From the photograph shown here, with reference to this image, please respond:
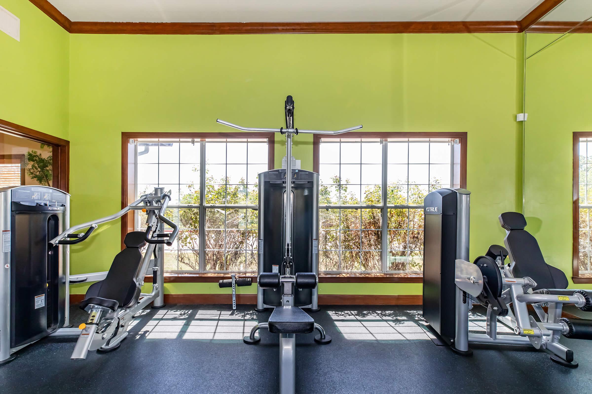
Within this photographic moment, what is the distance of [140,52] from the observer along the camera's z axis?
11.7 ft

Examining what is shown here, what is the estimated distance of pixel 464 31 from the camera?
3.60m

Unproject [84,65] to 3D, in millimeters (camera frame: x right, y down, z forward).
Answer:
(-2900, -1810, 3566)

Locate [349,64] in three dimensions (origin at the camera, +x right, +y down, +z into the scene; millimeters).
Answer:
(737, -1827, 3586)

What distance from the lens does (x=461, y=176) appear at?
361 cm

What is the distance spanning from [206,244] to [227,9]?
313cm

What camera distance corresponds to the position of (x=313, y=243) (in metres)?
3.24

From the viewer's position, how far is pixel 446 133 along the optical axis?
11.8ft

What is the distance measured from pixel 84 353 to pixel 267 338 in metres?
1.53

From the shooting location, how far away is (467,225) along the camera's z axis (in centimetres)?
247

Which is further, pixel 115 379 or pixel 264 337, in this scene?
pixel 264 337

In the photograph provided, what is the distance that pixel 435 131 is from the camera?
3.61 m

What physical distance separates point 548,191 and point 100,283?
17.2ft

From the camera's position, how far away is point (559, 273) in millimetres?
2643

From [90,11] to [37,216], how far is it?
8.95 feet

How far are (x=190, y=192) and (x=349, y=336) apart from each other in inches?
109

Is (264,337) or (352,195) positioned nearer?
(264,337)

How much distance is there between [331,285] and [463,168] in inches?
96.4

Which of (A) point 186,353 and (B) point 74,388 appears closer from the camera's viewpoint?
(B) point 74,388

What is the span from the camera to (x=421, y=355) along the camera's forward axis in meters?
2.45

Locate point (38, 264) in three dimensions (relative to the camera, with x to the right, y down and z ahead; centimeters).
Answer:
(-252, 66, 254)
